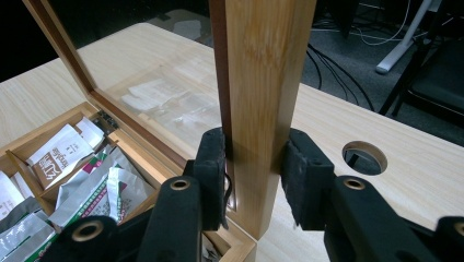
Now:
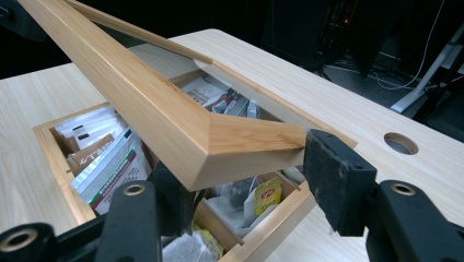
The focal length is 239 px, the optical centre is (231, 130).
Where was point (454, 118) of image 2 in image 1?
[443, 77]
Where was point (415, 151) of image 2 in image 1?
[384, 164]
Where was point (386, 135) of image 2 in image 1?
[347, 146]
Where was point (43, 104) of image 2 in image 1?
out of view
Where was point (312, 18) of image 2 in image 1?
out of view
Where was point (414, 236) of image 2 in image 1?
on the gripper
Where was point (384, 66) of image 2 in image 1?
[368, 18]
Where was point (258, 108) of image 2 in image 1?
hidden
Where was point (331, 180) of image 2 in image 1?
on the gripper
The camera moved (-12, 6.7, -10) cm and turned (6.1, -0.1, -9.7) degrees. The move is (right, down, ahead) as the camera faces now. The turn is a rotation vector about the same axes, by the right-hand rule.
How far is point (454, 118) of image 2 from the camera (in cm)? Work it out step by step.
Same point in image 1: (443, 77)
Lens distortion: small
Corrected for the turn = (443, 77) rotated by (-6.1, 0.1, 9.7) degrees = (445, 139)
Parallax in y = 139 - 118 = 21 px
Pixels from centre = 139 - 130 = 9 px
Depth = (focal length * move down - pixels from centre * move ahead) / parallax = (239 * 6.7 - 9 * (-10)) / 21 = (1601.3 - (-90)) / 21 = 1691.3 / 21 = 80.5 cm
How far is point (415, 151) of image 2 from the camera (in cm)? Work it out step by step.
Same point in image 1: (384, 164)
Lens distortion: small
Corrected for the turn = (384, 164) rotated by (-6.1, 0.1, 9.7) degrees = (378, 217)
Parallax in y = 217 - 151 = 66 px
Pixels from centre = 217 - 130 = 87 px
Depth = (focal length * move down - pixels from centre * move ahead) / parallax = (239 * 6.7 - 87 * (-10)) / 66 = (1601.3 - (-870)) / 66 = 2471.3 / 66 = 37.4 cm
